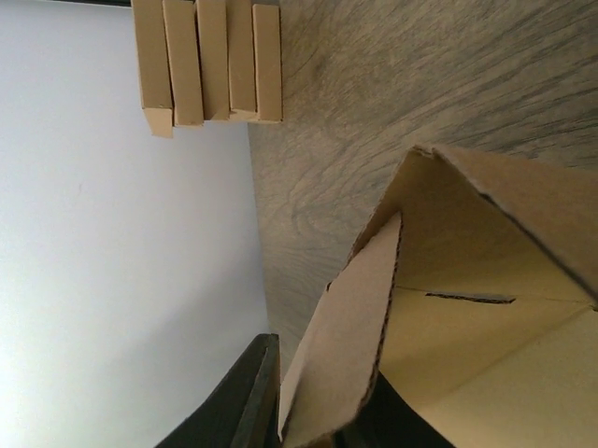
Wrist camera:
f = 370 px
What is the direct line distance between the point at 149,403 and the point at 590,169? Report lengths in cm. Around 73.3 centimeters, point to point.
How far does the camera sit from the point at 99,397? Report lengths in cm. I'd say 62.9 centimeters.
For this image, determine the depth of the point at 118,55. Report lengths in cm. The camera is 65.6 centimeters from the point at 118,55.
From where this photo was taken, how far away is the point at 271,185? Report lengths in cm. I'd estimate 55.2 centimeters.
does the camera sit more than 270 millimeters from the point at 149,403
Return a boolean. true
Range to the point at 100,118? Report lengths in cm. Roughly 64.4 centimeters from the viewpoint.
